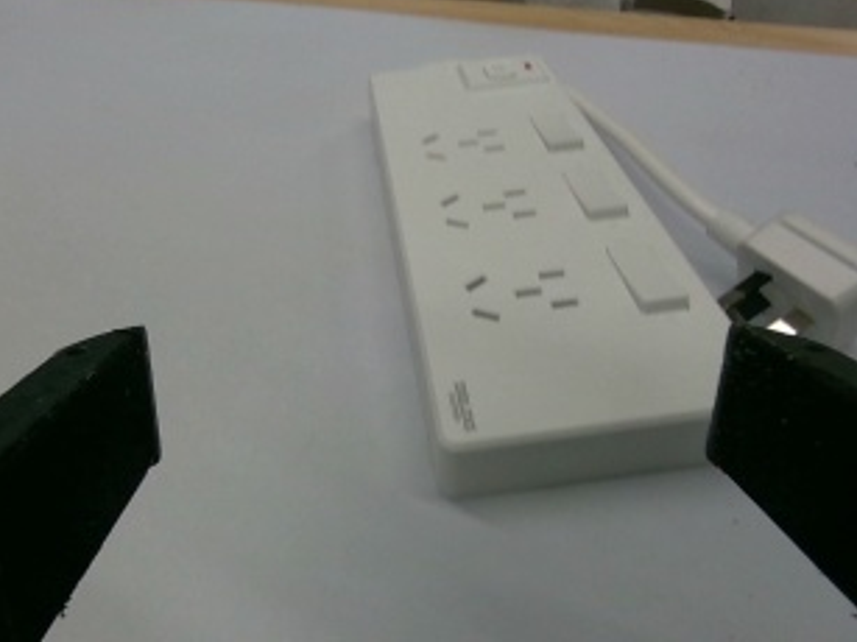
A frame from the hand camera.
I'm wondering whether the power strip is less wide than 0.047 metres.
no
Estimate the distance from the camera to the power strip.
0.170 metres
